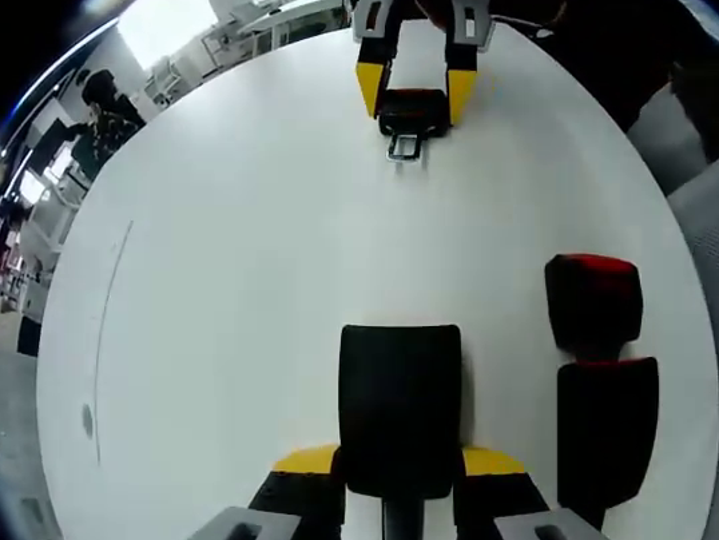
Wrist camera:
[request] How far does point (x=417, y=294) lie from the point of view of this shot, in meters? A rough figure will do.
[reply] I'd say 0.15 m.
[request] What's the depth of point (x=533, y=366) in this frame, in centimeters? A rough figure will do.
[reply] Close to 12 cm.
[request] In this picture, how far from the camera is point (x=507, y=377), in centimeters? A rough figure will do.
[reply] That's 12 cm.
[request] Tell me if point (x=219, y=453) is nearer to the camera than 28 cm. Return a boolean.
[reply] True
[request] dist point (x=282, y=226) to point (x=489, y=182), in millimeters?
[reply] Just about 144 mm.
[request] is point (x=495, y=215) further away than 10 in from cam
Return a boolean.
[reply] False
